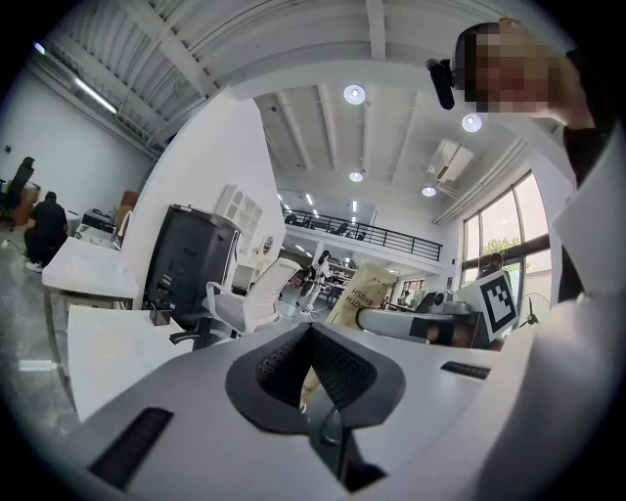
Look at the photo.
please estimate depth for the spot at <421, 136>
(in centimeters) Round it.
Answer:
About 341 centimeters.
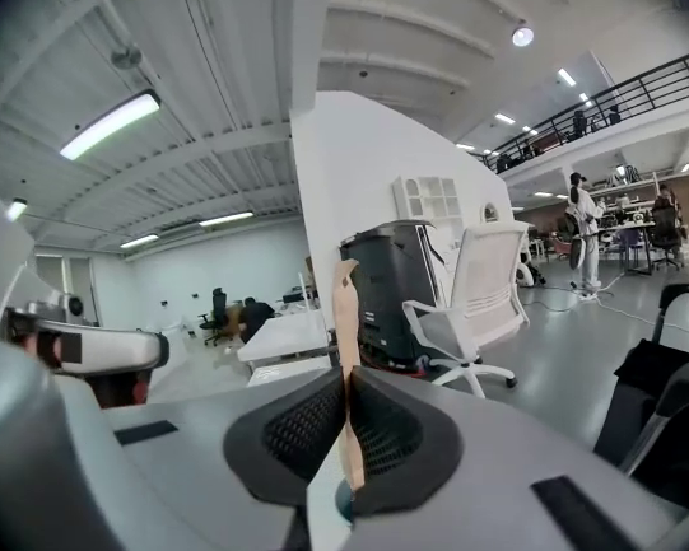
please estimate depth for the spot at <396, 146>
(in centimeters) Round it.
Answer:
About 253 centimeters.
